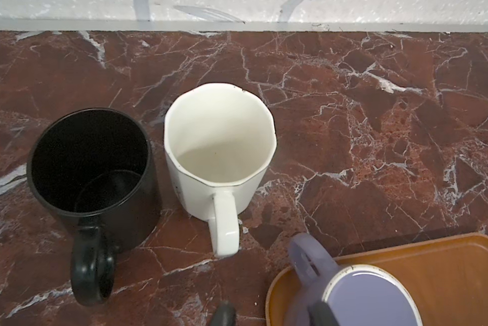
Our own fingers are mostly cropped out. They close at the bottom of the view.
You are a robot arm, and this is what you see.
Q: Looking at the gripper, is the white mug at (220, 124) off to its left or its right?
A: To reach the white mug at (220, 124), the hand has to go left.
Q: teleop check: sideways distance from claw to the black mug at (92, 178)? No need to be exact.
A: Measured left/right from the fingertips, the black mug at (92, 178) sits 168 mm to the left.
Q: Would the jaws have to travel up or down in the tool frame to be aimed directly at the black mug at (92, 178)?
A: In the tool frame, the vertical direction toward the black mug at (92, 178) is down.
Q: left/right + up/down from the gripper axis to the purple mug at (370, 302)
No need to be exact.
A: The sideways and vertical offset from the gripper's axis to the purple mug at (370, 302) is 69 mm to the right and 116 mm down.
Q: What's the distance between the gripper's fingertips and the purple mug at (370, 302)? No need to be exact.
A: From the end effector fingertips to the purple mug at (370, 302) it is 166 mm.
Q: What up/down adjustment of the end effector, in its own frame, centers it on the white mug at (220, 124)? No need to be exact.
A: The TCP, moving up or down in the gripper frame to center on the white mug at (220, 124), needs to go 47 mm down.
